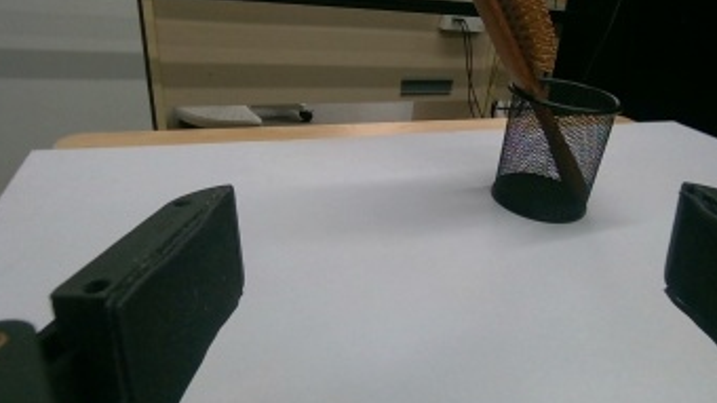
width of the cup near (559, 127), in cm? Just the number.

7.5

